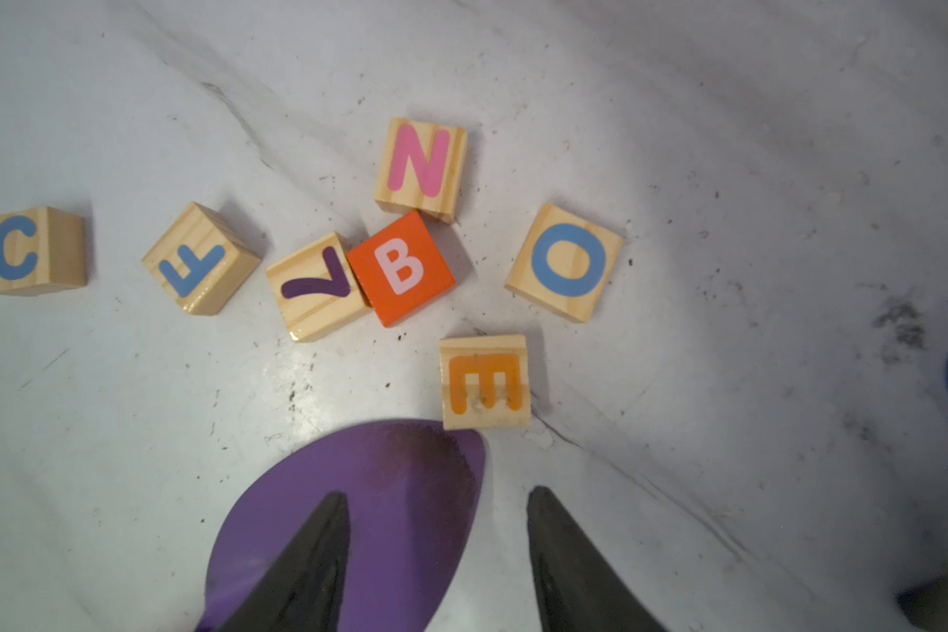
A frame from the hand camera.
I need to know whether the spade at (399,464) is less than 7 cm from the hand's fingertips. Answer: Yes
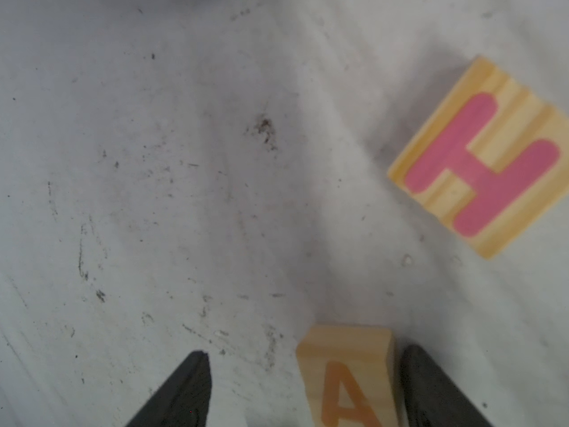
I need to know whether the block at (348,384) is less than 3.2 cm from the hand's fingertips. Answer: Yes
